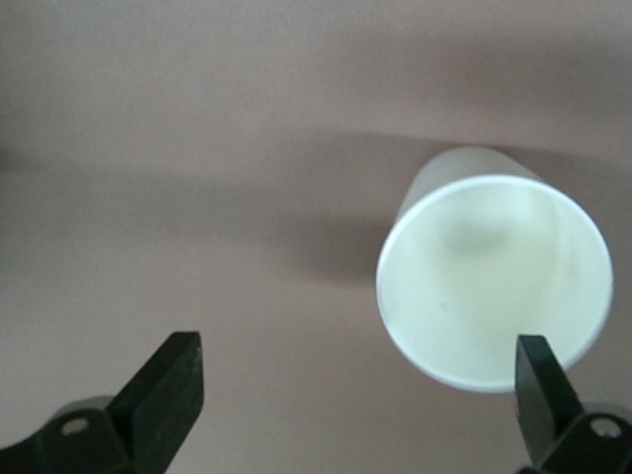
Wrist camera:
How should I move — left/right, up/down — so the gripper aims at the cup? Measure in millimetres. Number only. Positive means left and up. (-56, 4)
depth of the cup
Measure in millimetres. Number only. 267
